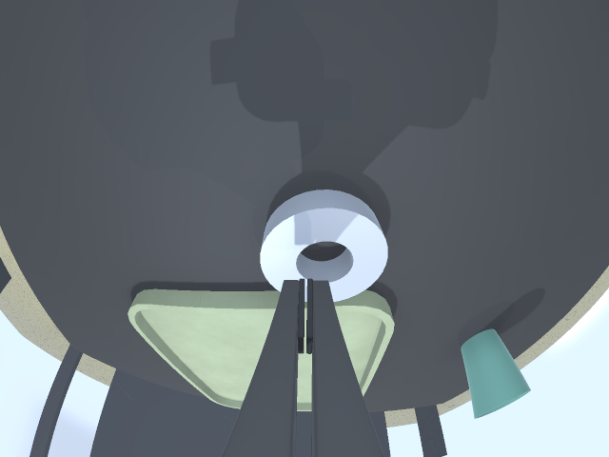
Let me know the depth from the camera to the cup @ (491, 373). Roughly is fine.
Its depth is about 0.20 m.
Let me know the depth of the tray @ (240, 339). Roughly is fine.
Its depth is about 0.22 m.
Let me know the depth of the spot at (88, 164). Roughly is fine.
Its depth is about 0.12 m.
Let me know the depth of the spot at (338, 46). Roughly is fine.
Its depth is about 0.09 m.
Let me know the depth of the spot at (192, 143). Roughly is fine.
Its depth is about 0.12 m.
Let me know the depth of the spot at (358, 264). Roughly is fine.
Its depth is about 0.14 m.
